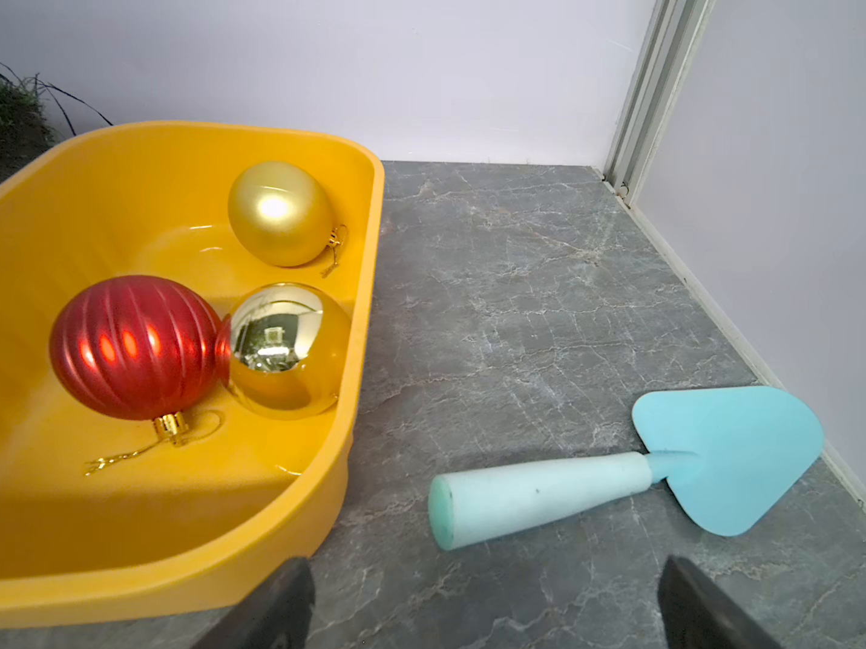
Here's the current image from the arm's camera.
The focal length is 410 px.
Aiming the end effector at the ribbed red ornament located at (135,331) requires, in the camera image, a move up.
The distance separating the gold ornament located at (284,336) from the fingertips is 127 millimeters.
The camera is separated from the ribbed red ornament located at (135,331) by 159 millimeters.
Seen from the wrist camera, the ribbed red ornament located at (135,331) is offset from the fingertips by 138 millimeters to the left.
